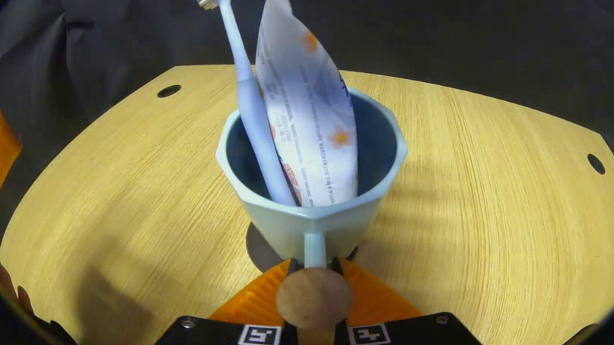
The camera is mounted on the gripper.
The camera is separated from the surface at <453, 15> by 277 millimetres.
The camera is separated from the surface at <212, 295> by 185 millimetres.
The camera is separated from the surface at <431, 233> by 219 millimetres.
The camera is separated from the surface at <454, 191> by 252 millimetres.
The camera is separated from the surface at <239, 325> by 70 millimetres.
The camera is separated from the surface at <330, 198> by 132 millimetres.
